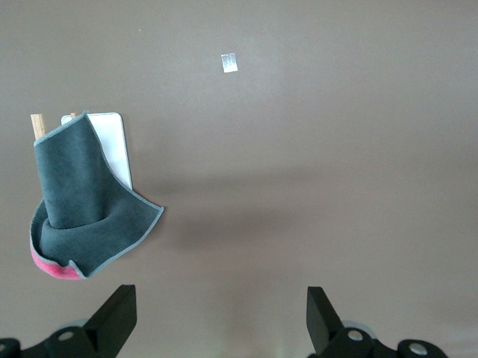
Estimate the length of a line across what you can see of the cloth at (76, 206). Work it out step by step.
Real size ≈ 19.5 cm
Opposite edges: (36, 157), (117, 257)
Size in pixels = √((117 − 36)² + (257 − 157)²) = 129 px
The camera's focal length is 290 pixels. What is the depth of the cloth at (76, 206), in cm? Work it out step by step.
Depth = focal length × real size / size in pixels = 290 × 19.5 / 129 = 43.8 cm
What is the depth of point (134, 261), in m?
0.59
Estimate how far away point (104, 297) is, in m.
0.60
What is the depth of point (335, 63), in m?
0.51
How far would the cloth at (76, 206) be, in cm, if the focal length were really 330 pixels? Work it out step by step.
Depth = focal length × real size / size in pixels = 330 × 19.5 / 129 = 49.9 cm
